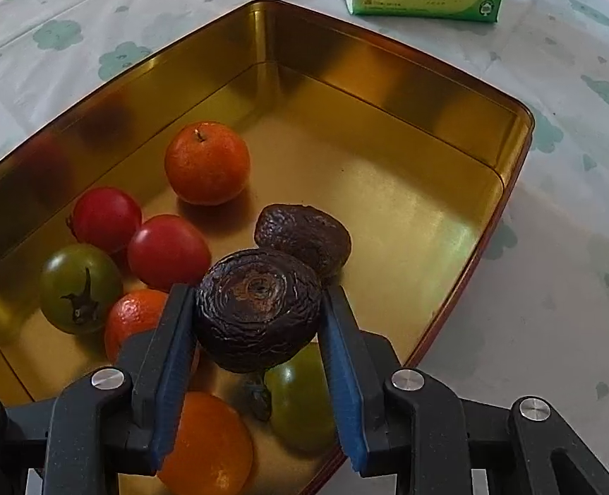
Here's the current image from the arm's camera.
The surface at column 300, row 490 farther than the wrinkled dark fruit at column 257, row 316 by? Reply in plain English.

My estimate is 3.3 cm.

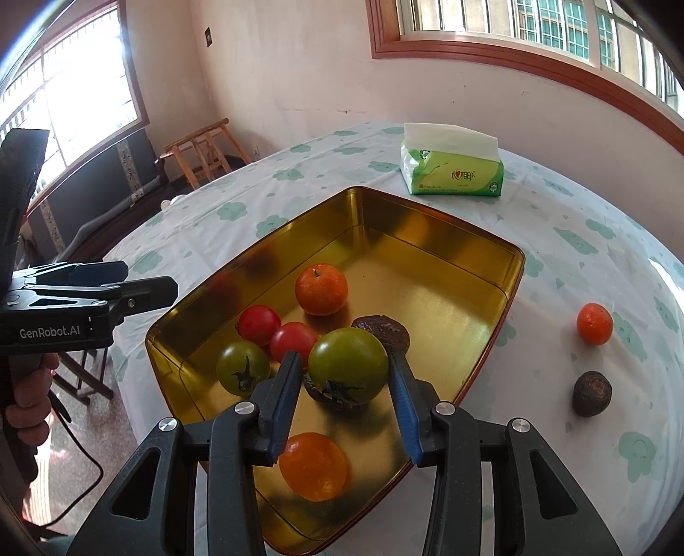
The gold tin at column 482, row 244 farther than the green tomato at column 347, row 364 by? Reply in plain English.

My estimate is 8.4 cm.

